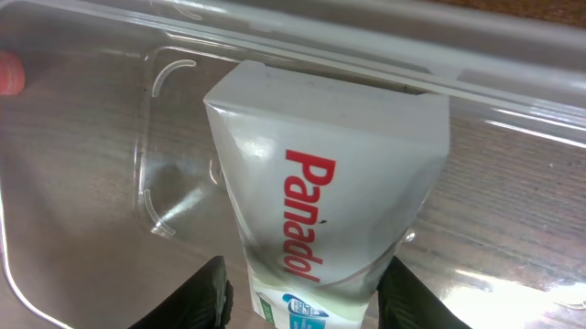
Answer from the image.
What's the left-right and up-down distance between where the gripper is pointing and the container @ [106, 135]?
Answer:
Left by 11.0 cm; up by 1.3 cm.
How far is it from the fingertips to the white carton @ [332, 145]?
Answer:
Approximately 5.2 cm.
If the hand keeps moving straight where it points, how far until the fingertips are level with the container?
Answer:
Approximately 9.4 cm.
